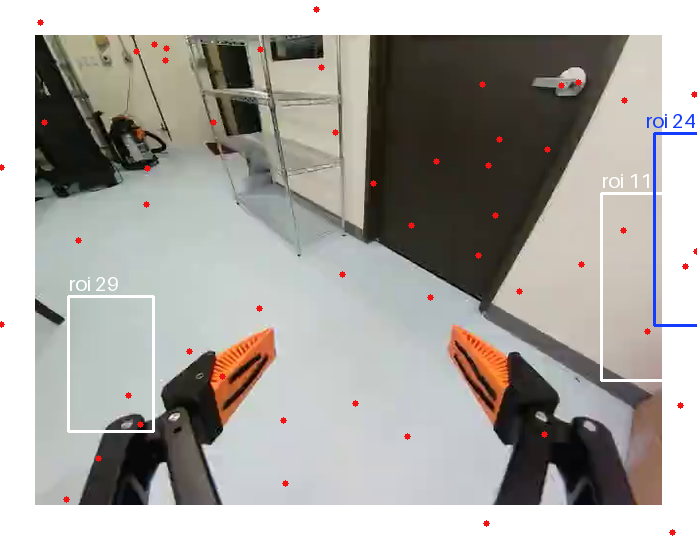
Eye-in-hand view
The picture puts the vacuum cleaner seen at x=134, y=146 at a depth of 279.3cm.
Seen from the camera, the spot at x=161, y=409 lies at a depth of 86.9cm.
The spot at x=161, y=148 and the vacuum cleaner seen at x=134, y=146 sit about 81.0cm from each other.
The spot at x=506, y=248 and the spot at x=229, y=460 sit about 139.4cm from each other.
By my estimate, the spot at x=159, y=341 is 108.3cm from the camera.
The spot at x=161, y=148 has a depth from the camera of 348.8cm.
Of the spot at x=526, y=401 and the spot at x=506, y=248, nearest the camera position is the spot at x=526, y=401.
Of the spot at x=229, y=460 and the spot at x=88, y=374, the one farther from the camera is the spot at x=88, y=374.
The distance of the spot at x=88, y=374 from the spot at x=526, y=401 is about 152.0cm.
